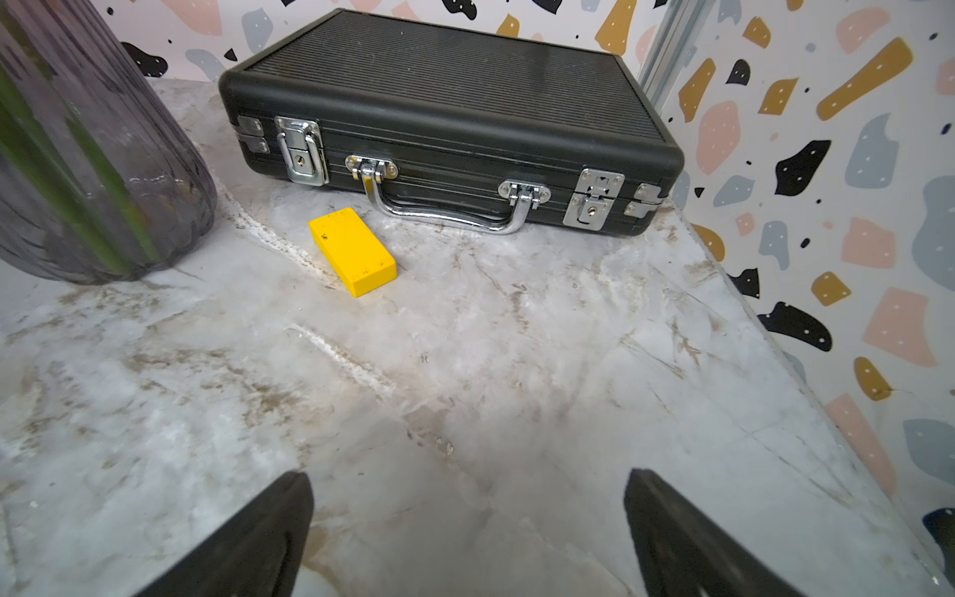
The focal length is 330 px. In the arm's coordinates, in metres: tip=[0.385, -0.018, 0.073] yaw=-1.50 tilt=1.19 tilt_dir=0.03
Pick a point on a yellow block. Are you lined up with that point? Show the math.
Yellow block: at (363, 262)
Spot straight below the gripper: (457, 528)
Error right in the image ≈ -0.062 m
Error up in the image ≈ 0.122 m
Image right, in the arm's axes = (cos(yaw), sin(yaw)) = (cos(-1.50), sin(-1.50)) = (0.071, -0.997)
Image up, in the arm's axes = (-sin(yaw), cos(yaw)) = (0.997, 0.071)
Move = error right × image right + error up × image up = -0.062 × (0.071, -0.997) + 0.122 × (0.997, 0.071) = (0.117, 0.070) m
Goal = tip + move = (0.385, -0.018) + (0.117, 0.070) = (0.502, 0.052) m
Distance to move = √(0.117² + 0.070²) = 0.136 m
Lined up (within 0.02 m)? 0.136 ≥ 0.02, so no
